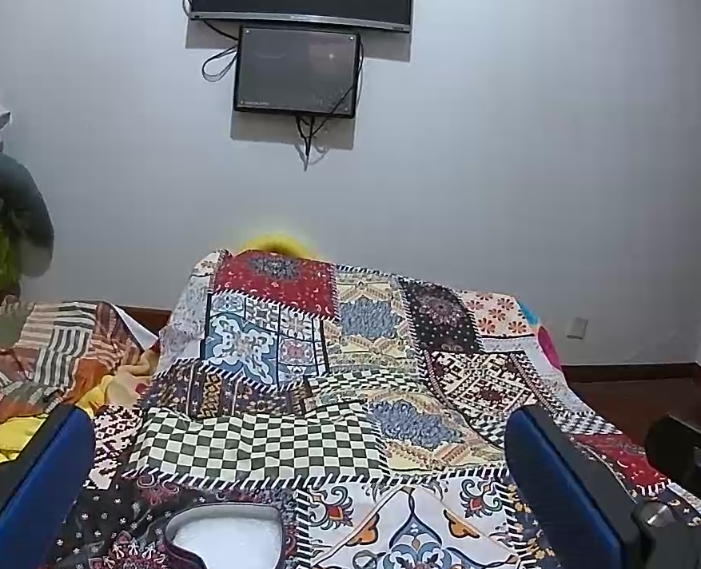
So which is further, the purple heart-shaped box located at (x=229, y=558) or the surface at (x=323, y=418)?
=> The surface at (x=323, y=418).
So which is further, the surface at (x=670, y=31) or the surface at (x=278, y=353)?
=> The surface at (x=670, y=31).
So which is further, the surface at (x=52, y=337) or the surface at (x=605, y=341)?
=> The surface at (x=605, y=341).
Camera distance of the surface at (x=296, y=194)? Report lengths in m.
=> 1.66 m.
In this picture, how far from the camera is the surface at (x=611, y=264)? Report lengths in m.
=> 1.84 m.
